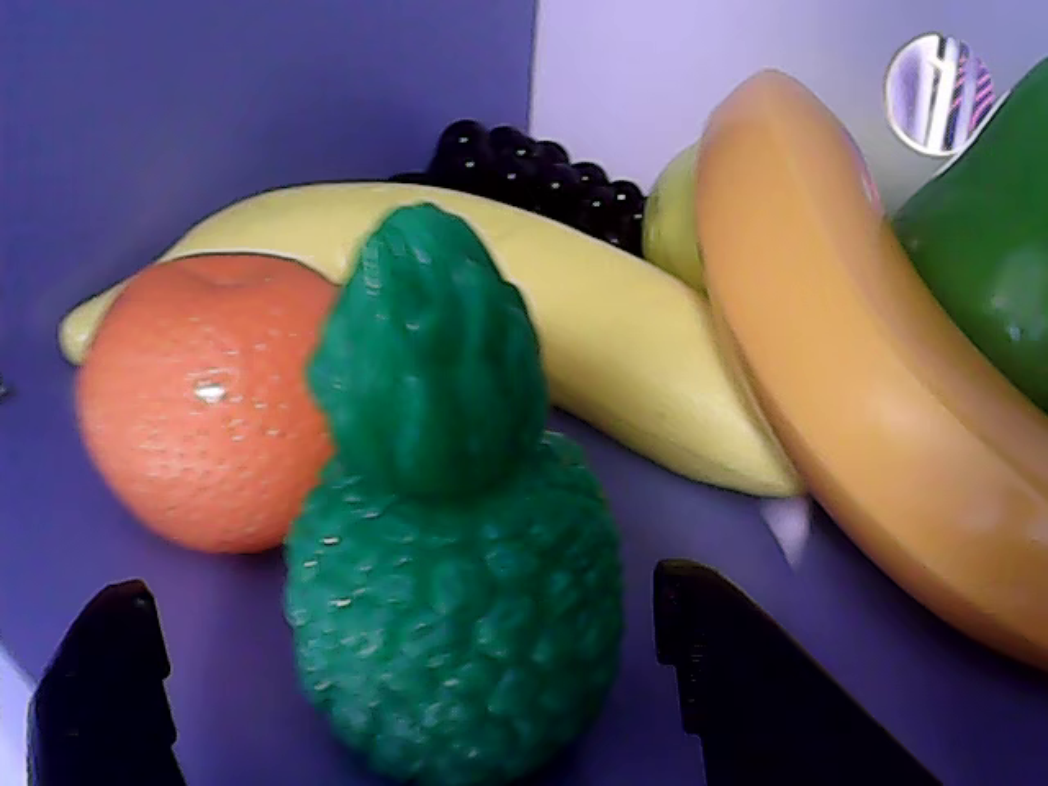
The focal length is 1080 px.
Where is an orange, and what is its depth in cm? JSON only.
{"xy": [189, 402], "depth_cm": 14.9}
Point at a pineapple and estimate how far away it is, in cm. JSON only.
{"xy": [451, 573], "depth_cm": 10.7}
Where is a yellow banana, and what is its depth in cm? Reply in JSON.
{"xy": [639, 362], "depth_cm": 19.4}
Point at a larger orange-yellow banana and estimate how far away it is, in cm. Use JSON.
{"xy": [852, 426], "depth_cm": 15.5}
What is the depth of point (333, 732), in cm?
13.7
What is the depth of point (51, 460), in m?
0.193
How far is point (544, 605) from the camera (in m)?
0.111
